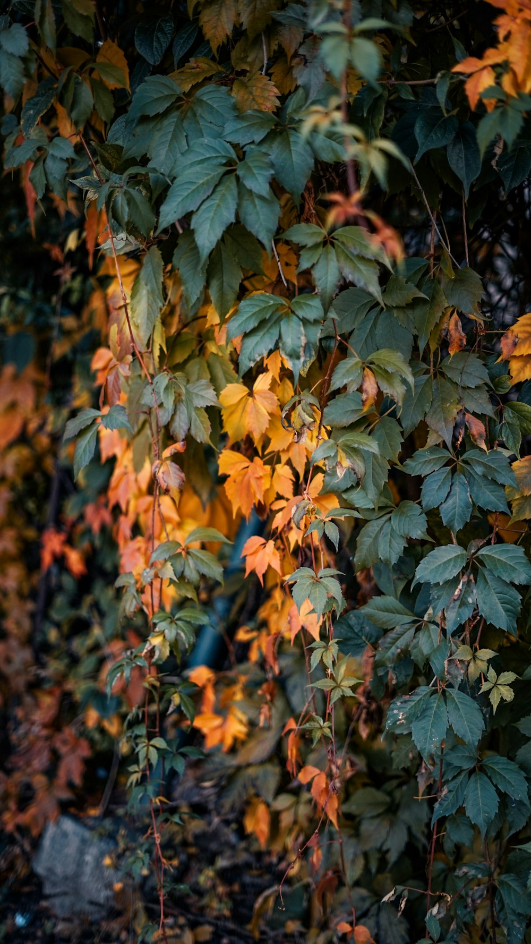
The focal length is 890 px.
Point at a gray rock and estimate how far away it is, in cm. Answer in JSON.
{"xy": [75, 869], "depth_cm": 156.6}
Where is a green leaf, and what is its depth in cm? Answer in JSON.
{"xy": [147, 296], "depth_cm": 102.9}
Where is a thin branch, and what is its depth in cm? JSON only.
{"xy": [432, 215], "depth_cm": 99.6}
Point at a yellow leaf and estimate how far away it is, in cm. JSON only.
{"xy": [247, 408], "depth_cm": 103.8}
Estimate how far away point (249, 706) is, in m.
1.426
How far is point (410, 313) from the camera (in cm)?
99.4
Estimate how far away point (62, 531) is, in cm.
212.6
